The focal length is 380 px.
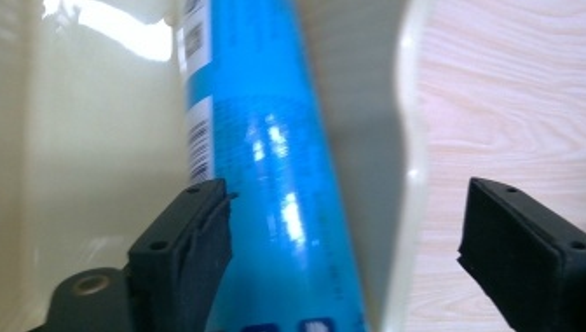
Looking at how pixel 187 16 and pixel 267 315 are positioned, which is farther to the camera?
pixel 187 16

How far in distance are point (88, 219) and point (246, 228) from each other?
173 millimetres

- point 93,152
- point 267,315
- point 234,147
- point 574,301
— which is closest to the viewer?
point 574,301

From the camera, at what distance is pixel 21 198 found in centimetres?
22.5

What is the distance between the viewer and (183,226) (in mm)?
75

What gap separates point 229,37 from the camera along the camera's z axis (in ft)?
0.509

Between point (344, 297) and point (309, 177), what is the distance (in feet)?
0.141

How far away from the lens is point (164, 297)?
68mm

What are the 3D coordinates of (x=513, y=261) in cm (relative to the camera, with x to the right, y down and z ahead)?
(4.6, 2.0, 7.7)

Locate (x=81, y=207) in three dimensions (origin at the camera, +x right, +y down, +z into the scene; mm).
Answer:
(-131, 26, 239)

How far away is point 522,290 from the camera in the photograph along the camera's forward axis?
0.074m

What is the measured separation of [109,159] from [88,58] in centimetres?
6.1

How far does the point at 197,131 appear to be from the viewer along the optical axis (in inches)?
5.65

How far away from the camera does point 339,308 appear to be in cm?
12.1

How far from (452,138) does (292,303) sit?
0.258 metres

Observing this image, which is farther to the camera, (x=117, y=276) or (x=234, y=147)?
(x=234, y=147)

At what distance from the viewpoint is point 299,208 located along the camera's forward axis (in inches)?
5.11

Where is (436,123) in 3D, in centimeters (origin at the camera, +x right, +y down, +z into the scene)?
(12.1, -3.6, 31.6)

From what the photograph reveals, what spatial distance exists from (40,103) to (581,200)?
0.503 metres

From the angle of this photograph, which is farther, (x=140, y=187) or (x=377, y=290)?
(x=140, y=187)

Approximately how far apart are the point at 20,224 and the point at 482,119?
0.355 meters

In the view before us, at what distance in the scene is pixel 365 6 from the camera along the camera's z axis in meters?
0.160

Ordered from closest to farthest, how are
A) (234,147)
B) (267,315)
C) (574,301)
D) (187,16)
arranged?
1. (574,301)
2. (267,315)
3. (234,147)
4. (187,16)
